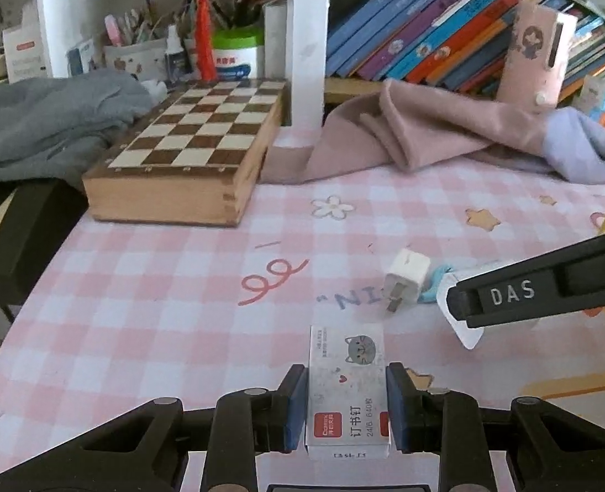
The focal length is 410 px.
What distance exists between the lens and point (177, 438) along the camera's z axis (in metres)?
0.085

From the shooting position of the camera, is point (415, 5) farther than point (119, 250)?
Yes

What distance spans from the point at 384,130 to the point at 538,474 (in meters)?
0.413

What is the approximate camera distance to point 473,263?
0.316m

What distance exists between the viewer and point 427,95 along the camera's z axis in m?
0.438

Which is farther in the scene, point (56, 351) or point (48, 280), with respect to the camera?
point (48, 280)

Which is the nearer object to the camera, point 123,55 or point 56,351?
point 56,351

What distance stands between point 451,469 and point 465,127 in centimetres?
44.2

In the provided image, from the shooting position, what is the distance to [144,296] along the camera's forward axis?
0.944 feet

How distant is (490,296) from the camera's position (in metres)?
0.123

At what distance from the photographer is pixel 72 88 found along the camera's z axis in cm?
43.1

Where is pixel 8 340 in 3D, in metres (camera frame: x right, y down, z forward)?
(-0.226, 0.066, 0.250)

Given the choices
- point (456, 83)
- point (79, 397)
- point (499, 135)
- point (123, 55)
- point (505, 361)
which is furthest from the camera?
point (123, 55)

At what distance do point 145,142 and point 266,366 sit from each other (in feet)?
0.845

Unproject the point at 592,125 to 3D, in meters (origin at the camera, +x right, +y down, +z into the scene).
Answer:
(0.391, -0.175, 0.449)

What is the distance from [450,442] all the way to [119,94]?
497 millimetres

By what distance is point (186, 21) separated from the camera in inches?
24.25

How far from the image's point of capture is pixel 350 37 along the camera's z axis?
1.714 feet

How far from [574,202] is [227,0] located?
24.61 inches

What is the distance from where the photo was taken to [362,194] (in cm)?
39.1

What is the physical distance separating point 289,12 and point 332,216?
0.893ft

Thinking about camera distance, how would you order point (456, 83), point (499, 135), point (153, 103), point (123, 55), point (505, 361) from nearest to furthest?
point (505, 361), point (499, 135), point (153, 103), point (456, 83), point (123, 55)

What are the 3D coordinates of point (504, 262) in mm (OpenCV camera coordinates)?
(168, 12, 315)
